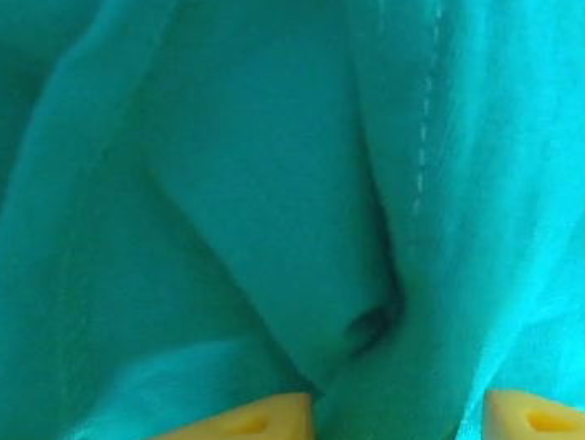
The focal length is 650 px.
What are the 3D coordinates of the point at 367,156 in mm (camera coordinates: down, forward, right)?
(-10, 97, 11)

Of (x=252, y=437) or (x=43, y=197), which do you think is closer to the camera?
(x=252, y=437)

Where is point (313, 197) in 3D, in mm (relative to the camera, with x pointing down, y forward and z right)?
(-3, 100, 3)

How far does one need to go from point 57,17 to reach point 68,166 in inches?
0.87

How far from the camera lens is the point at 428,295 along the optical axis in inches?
3.62

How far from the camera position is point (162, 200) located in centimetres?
11.0

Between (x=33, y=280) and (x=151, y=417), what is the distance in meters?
0.030

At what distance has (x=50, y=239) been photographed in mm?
105

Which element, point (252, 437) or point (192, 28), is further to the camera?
point (192, 28)

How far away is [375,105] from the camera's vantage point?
92 millimetres

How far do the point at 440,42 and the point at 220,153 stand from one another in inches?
1.51

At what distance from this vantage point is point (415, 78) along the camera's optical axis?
89mm

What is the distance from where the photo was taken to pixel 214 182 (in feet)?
0.345

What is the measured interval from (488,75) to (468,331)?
37mm

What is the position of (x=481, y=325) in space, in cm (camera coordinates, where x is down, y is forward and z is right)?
(1.4, 8.7, 2.6)

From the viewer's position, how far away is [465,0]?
0.088 meters

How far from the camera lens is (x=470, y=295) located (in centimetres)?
8.7

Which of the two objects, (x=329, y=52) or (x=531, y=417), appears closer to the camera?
(x=531, y=417)

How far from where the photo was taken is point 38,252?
0.343 feet

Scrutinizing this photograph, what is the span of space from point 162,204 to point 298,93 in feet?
0.095
